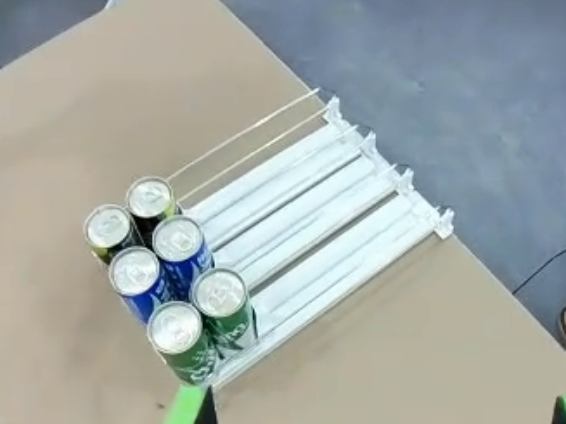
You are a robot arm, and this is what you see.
**Question:** Looking at the green can near (222, 298), how wide is it?
**Answer:** 0.05m

